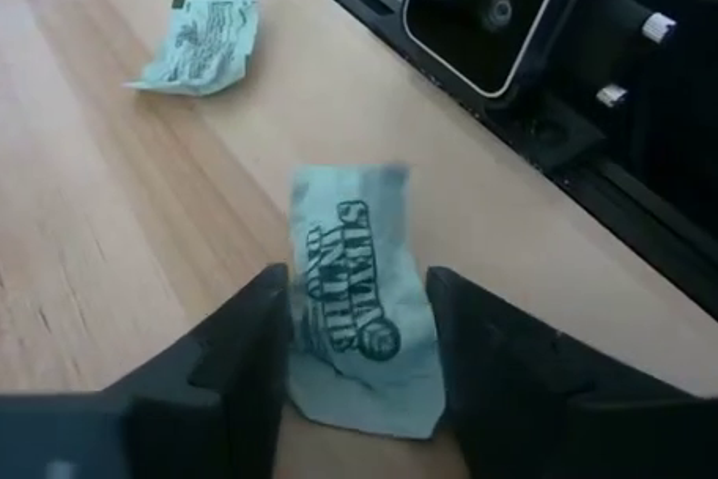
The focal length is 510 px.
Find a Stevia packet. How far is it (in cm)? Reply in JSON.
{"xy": [351, 298], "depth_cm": 9.6}
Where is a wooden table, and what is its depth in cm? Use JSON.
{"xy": [10, 227], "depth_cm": 12.1}
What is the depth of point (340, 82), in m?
0.157
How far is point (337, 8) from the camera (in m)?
0.182
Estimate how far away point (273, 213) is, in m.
0.125
